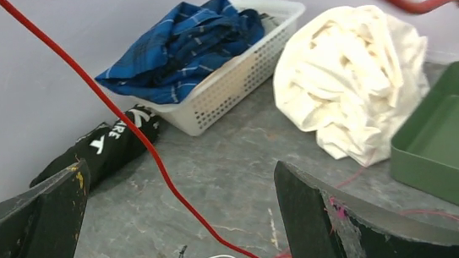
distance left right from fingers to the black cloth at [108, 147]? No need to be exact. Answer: left 13 centimeters
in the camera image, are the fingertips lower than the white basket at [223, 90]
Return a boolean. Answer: true
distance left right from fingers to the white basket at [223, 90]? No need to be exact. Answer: right 7 centimeters
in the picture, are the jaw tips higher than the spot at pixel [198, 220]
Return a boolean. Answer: true
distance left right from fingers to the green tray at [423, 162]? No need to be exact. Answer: right 26 centimeters
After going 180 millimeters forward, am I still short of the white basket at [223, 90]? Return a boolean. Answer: true
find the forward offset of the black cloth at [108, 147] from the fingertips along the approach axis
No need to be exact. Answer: about 26 centimeters
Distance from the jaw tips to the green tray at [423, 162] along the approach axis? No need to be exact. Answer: about 11 centimeters
